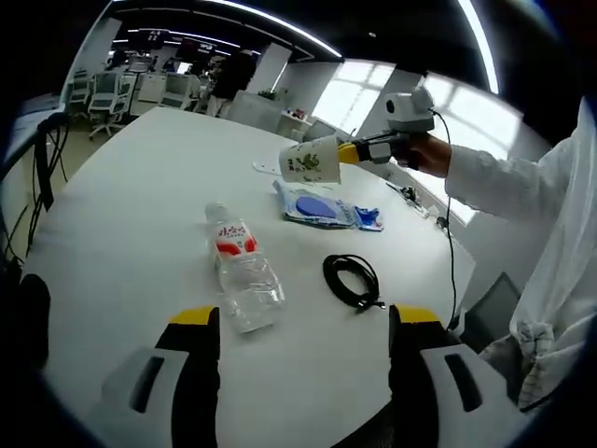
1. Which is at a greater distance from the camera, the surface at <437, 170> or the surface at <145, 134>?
the surface at <145, 134>
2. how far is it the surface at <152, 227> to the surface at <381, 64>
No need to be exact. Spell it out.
four hundred thirty-five centimetres
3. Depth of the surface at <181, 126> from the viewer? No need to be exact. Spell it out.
fifty-five centimetres
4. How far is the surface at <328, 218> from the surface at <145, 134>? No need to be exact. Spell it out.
fifty-seven centimetres
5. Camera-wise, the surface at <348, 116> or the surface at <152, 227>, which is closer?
the surface at <152, 227>
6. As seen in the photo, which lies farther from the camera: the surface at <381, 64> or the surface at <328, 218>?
the surface at <381, 64>
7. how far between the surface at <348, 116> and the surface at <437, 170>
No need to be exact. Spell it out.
three hundred eighty-one centimetres
